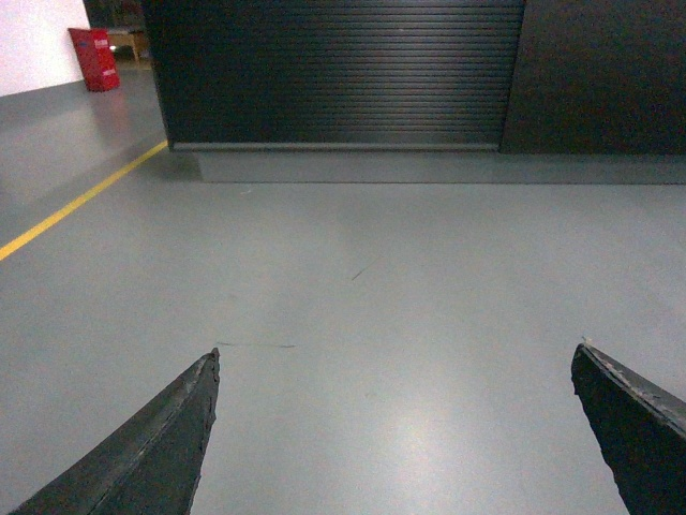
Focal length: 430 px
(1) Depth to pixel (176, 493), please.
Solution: Roughly 0.081 m.
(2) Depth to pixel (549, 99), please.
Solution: Roughly 1.552 m.
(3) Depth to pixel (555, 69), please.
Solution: Roughly 1.503 m.
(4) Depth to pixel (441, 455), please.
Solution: Roughly 0.732 m.
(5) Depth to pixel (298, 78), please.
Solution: Roughly 1.577 m.
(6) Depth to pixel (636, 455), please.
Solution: Roughly 0.078 m.
